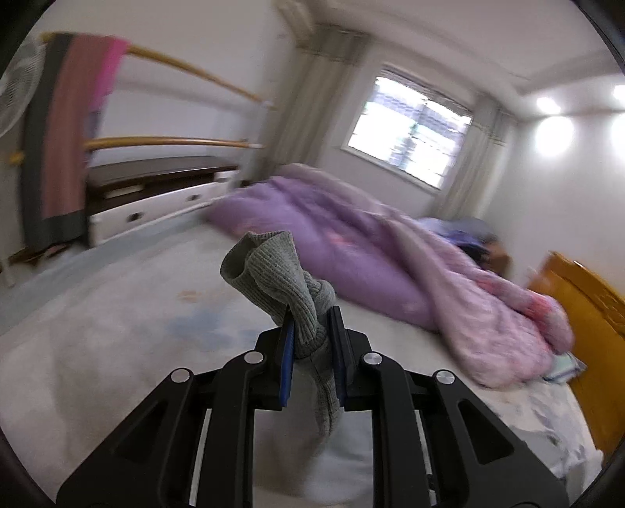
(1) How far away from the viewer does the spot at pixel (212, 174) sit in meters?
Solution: ~1.74 metres
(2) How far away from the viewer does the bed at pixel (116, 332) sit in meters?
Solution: ~0.26 metres
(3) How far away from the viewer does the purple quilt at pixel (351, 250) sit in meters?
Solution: ~0.75 metres
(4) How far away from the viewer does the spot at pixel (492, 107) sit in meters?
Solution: ~2.07 metres
